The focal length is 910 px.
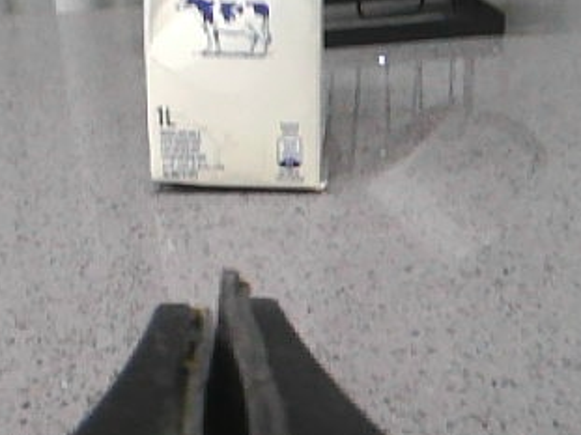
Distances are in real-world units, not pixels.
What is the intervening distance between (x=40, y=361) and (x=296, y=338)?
19.5 centimetres

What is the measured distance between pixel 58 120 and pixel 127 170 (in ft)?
0.306

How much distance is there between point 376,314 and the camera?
305 mm

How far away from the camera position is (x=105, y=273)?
1.095ft

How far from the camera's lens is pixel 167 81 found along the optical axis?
372mm

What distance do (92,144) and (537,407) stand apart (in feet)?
0.887

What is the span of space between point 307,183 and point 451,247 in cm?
7.2

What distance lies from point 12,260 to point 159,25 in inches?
4.34

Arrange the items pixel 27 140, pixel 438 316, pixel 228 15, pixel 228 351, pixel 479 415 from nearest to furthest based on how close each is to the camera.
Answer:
pixel 228 351, pixel 479 415, pixel 438 316, pixel 228 15, pixel 27 140

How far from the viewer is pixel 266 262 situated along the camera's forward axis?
33.9 centimetres

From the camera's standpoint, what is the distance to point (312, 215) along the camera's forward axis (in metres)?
0.374

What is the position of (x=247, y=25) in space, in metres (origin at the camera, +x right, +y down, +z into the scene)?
(-0.017, -0.076, 0.359)

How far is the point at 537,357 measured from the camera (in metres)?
0.283

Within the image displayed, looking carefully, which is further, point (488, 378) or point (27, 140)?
point (27, 140)

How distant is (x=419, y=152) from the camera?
432mm

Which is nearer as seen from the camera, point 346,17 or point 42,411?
point 42,411

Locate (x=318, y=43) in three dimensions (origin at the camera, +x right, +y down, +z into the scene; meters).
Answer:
(0.011, -0.069, 0.363)

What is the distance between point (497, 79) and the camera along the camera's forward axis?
0.526 meters

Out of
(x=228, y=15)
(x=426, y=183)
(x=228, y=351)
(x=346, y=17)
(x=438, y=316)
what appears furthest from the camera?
(x=346, y=17)

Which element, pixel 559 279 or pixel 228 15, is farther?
pixel 228 15

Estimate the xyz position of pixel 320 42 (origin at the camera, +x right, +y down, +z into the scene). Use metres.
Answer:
(0.012, -0.070, 0.364)

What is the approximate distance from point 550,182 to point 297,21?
0.128 m

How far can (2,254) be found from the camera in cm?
35.0
